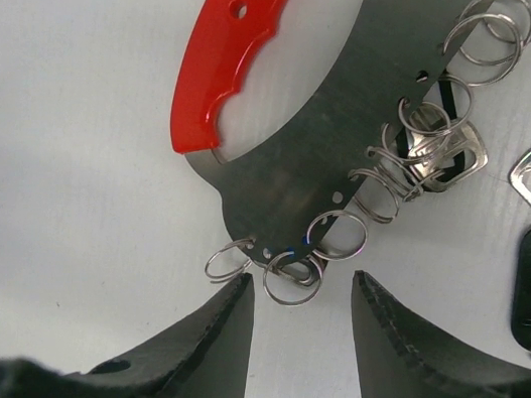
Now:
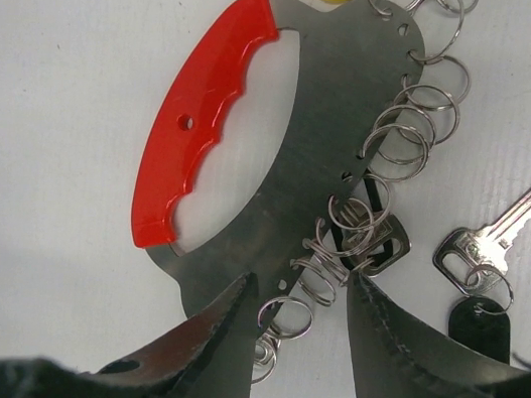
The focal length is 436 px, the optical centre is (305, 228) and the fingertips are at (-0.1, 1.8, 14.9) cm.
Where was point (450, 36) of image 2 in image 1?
out of view
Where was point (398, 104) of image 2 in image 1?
out of view
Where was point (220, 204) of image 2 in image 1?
[271, 105]
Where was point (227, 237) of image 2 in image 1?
[277, 143]
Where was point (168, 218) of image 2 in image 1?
[211, 121]
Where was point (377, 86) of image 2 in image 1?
out of view
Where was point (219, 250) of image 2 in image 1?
[267, 158]
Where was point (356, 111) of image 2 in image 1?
out of view
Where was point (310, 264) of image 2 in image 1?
[373, 172]
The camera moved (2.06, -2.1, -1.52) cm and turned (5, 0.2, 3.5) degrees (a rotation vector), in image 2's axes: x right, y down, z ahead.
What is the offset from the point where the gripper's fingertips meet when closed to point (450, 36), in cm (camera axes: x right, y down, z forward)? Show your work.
Same point in image 1: out of view, so can't triangulate
Depth by eye ≈ 15.3 cm
Right of the camera = (x − centre x) × depth / focal length = (450 − 305) × 15.3 / 436 = 5.1 cm
Down from the camera = (y − centre y) × depth / focal length = (36 − 228) × 15.3 / 436 = -6.7 cm
From the fingertips = (right, down, depth) − fingertips = (5.1, -6.7, 15.3) − (-0.1, 1.8, 14.9) = (5.2, -8.5, 0.4) cm
Between the fingers? no
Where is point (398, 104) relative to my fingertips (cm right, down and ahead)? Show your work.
Same point in image 1: out of view, so can't triangulate
Depth by eye ≈ 15.7 cm
Right of the camera = (x − centre x) × depth / focal length = (398 − 305) × 15.7 / 436 = 3.3 cm
Down from the camera = (y − centre y) × depth / focal length = (104 − 228) × 15.7 / 436 = -4.5 cm
From the fingertips = (right, down, depth) − fingertips = (3.3, -4.5, 15.7) − (-0.1, 1.8, 14.9) = (3.4, -6.3, 0.8) cm
Between the fingers? no
